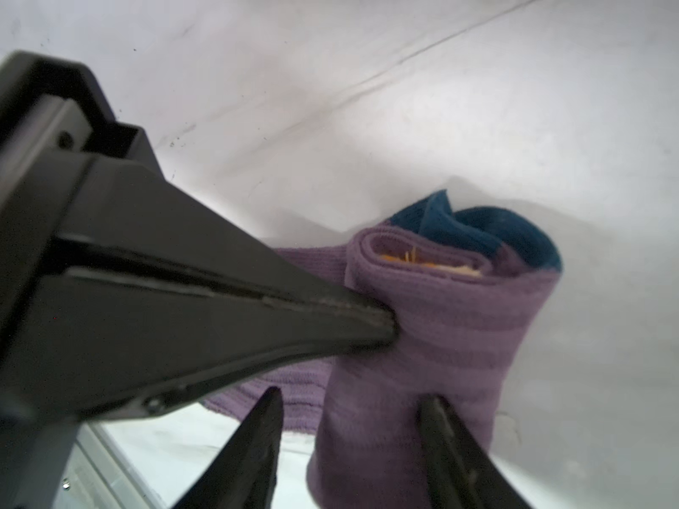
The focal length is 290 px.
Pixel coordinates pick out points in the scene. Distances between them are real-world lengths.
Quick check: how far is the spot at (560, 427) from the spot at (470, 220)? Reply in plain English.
~6.9 cm

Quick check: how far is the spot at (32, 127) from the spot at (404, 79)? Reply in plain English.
~10.9 cm

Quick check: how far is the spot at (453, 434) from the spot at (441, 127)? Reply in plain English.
~9.1 cm

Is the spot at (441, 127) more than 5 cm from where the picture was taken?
yep

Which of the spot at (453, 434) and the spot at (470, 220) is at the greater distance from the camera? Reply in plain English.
the spot at (470, 220)

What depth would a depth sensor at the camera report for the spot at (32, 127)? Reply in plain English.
It's roughly 6.7 cm from the lens.

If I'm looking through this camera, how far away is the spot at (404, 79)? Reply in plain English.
Close to 10.6 cm.

